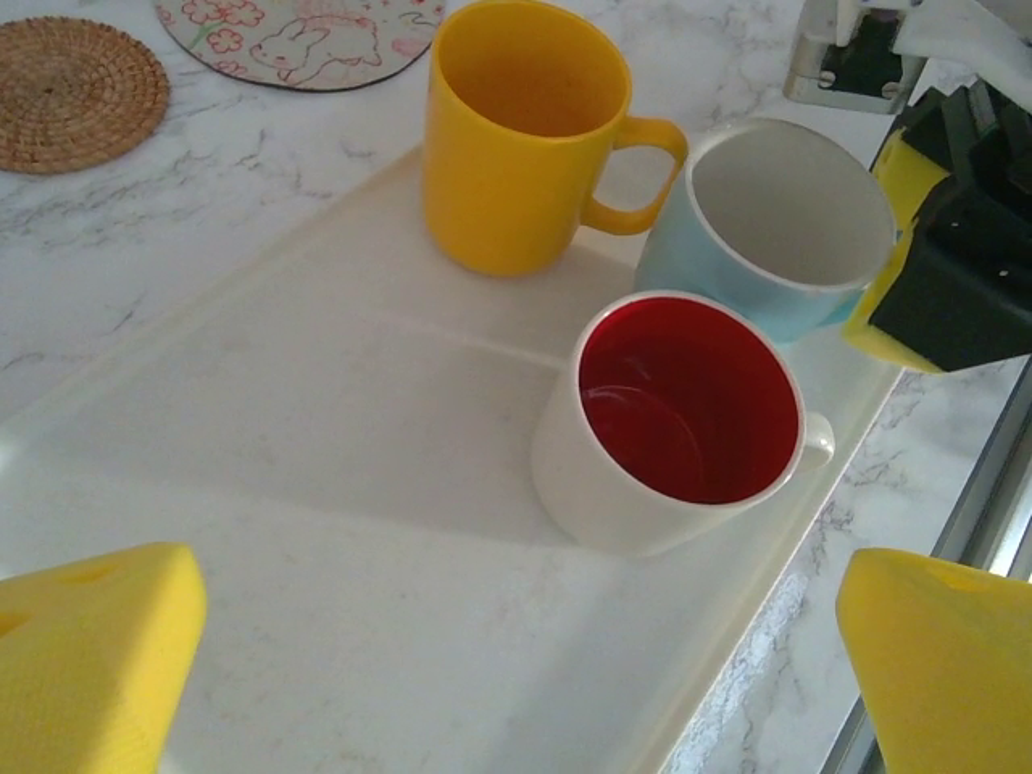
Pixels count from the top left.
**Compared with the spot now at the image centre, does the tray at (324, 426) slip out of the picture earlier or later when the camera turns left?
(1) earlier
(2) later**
2

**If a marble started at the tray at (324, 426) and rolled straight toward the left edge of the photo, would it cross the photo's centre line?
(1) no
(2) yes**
1

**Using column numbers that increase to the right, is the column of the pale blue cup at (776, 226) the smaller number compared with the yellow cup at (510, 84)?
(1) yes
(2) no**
2

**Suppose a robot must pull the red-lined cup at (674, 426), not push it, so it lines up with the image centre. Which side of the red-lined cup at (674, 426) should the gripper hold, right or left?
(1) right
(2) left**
2

